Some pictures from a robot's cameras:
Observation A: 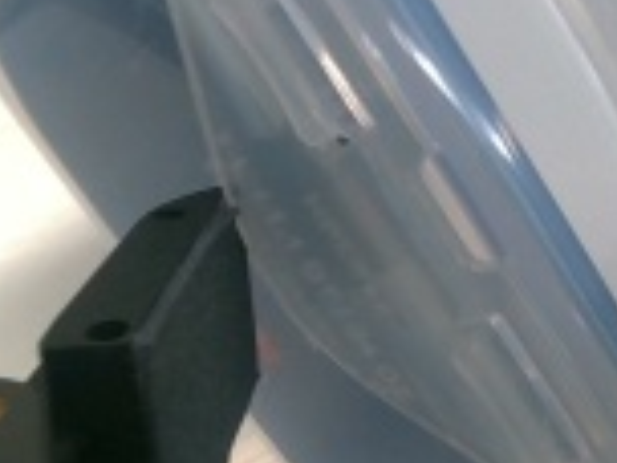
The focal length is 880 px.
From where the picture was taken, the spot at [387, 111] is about 10.6cm away.
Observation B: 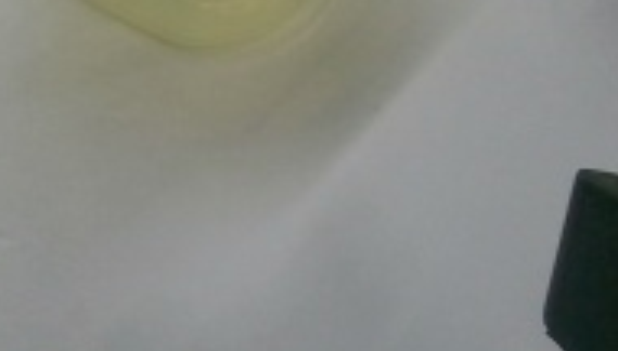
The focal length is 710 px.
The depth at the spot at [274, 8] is 19.8cm.
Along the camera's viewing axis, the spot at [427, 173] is 17.5cm out.
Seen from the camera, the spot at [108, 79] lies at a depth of 17.4cm.
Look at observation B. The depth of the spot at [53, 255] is 14.5cm.
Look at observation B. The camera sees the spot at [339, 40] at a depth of 19.5cm.
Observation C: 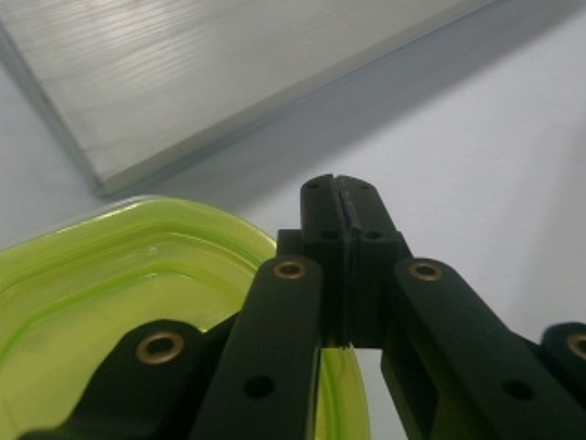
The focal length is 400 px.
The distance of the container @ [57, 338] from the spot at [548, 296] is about 19.5cm.
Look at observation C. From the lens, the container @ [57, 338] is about 13.8cm away.
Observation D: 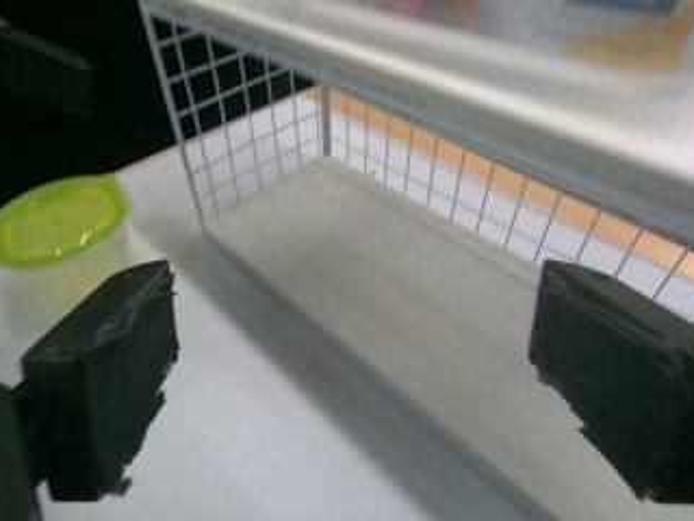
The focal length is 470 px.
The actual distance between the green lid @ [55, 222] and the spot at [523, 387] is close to 34.9cm.
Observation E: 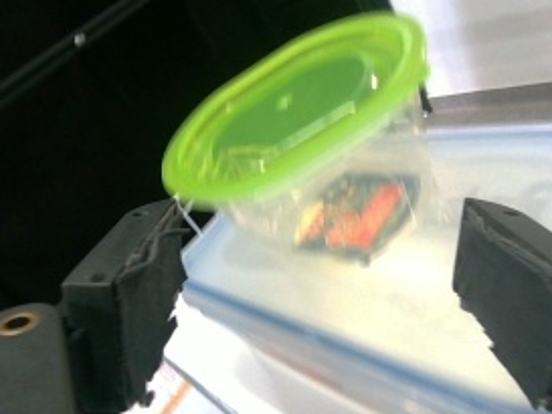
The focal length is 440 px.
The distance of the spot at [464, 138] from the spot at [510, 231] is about 12.4cm.
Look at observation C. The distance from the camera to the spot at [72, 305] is 14.6cm.
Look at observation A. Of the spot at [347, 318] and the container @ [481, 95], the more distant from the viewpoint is the spot at [347, 318].
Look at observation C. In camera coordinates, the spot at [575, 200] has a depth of 19.4cm.
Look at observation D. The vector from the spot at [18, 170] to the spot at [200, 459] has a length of 110.3cm.
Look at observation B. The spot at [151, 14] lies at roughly 18.8cm from the camera.
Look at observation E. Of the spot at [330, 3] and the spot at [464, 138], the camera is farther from the spot at [330, 3].
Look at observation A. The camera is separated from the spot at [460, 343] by 12.2cm.
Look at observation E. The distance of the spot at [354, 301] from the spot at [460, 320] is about 3.8cm.
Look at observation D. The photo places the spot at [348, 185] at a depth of 44.3cm.
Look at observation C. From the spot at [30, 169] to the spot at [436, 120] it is 20.4cm.
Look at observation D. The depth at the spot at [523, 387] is 29.3cm.
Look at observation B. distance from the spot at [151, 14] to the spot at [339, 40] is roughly 5.1cm
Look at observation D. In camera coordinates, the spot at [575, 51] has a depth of 16.0cm.
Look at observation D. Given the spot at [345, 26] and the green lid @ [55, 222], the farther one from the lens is the green lid @ [55, 222].
